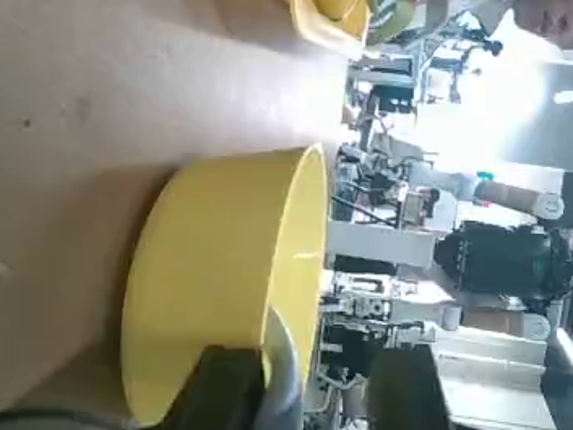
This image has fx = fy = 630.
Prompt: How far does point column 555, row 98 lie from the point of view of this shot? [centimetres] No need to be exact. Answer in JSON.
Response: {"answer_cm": 615}

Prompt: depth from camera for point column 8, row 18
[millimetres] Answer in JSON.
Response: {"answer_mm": 129}

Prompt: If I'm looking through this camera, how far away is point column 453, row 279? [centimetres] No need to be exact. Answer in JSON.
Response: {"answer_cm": 212}

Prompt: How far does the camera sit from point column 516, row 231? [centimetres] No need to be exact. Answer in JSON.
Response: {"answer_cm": 206}

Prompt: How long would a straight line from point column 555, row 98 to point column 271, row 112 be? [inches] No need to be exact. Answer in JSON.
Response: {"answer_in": 258}

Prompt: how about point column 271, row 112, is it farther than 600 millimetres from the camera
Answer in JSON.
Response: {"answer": false}

